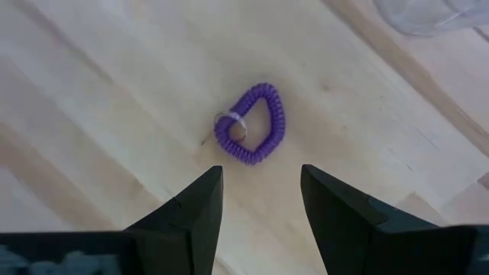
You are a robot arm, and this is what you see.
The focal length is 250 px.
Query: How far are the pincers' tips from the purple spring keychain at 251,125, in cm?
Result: 6.6 cm
